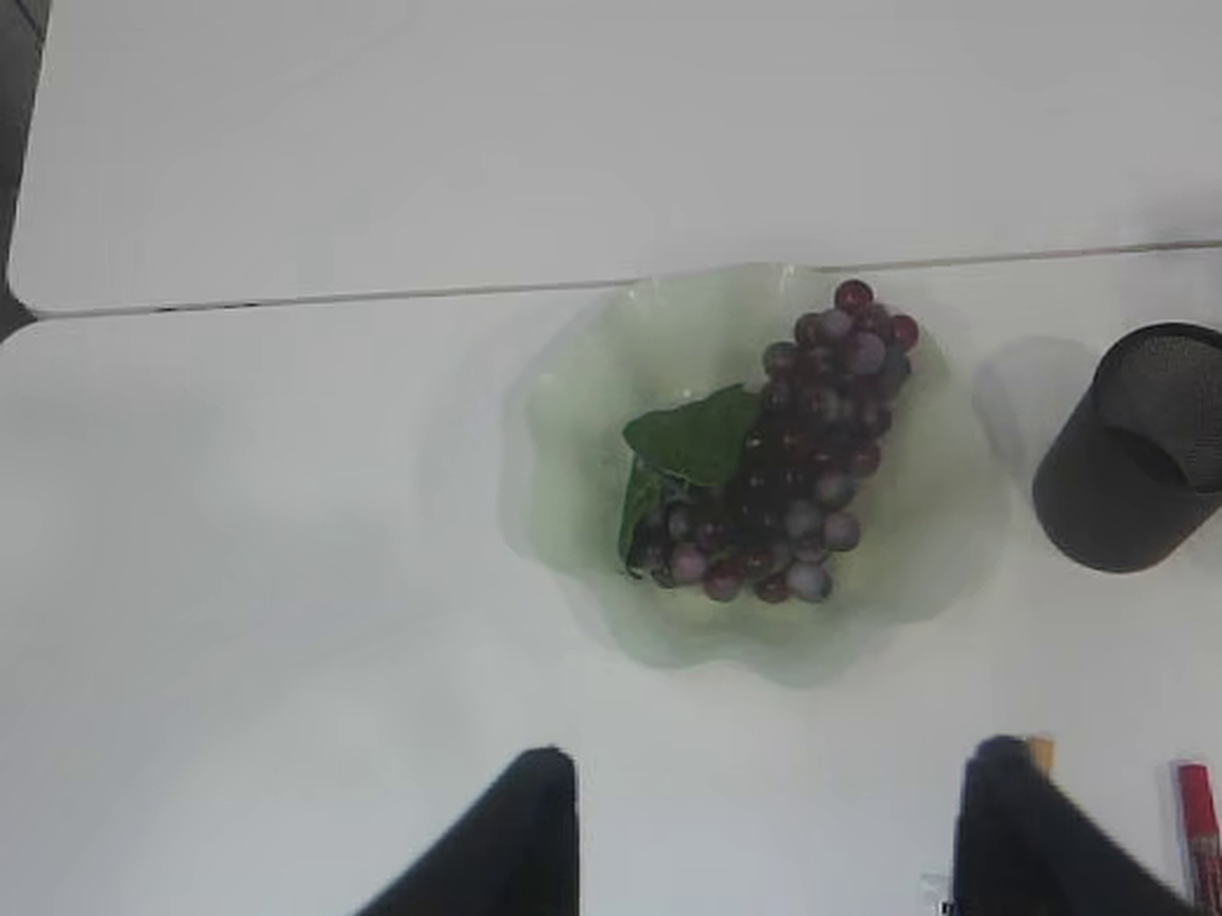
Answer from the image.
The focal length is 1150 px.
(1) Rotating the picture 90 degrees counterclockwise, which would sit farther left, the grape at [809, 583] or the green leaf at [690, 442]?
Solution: The green leaf.
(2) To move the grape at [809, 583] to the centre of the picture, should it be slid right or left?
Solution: Left.
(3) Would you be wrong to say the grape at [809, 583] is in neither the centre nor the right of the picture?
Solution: Yes.
